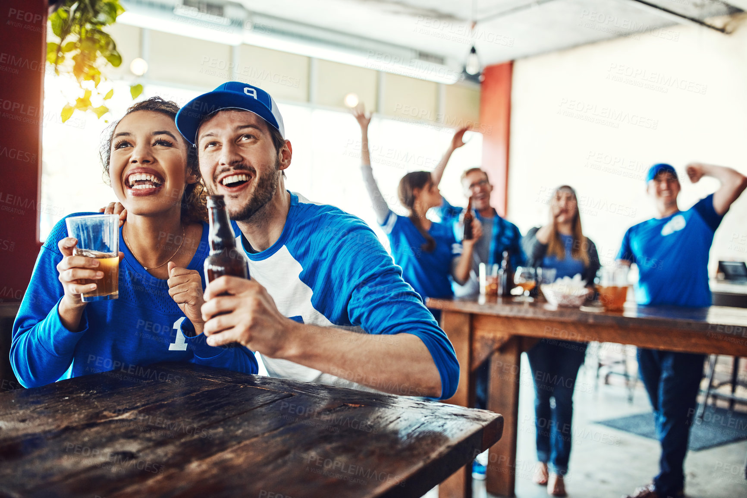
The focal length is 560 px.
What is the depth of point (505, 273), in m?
3.314
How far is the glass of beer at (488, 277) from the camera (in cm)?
340.2
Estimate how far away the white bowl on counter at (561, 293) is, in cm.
266.8
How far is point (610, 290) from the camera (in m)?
2.578
